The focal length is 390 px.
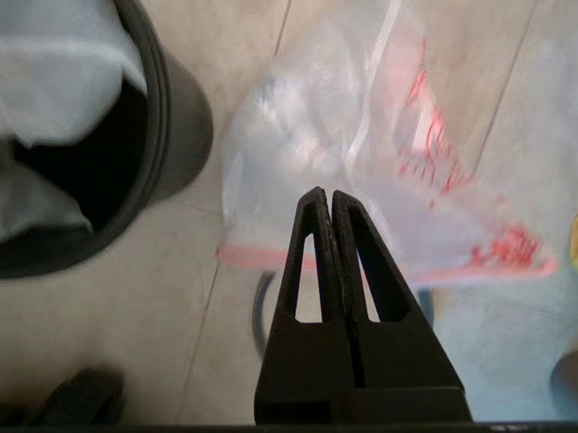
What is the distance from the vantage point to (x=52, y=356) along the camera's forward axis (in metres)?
0.575

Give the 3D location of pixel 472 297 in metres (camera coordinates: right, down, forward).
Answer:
(0.258, 0.114, 0.534)

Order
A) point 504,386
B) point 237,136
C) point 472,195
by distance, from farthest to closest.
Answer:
point 504,386 → point 237,136 → point 472,195

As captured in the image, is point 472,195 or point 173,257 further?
point 173,257

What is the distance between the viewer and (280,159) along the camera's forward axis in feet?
1.455

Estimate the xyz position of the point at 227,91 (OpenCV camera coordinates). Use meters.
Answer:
(-0.079, -0.163, 0.505)

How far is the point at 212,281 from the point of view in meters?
0.550

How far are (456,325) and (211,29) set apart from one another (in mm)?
520

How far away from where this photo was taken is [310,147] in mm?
438

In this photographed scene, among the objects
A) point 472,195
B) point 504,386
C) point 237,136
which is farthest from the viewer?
point 504,386

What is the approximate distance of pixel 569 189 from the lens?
499mm

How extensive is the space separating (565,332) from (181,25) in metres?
0.673

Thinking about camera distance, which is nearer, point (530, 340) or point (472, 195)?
point (472, 195)

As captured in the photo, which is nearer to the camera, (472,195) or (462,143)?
(472,195)

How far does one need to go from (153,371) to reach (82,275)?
6.87 inches

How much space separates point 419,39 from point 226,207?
11.15 inches

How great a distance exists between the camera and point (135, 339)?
570 millimetres

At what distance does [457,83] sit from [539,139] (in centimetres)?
13.0

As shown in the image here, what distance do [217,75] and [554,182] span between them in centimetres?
46.5

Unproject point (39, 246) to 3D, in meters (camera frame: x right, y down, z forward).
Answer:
(-0.191, 0.023, 0.300)

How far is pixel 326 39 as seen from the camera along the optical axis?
1.441 feet

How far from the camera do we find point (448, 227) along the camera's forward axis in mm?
350

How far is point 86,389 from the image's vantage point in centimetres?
50.7
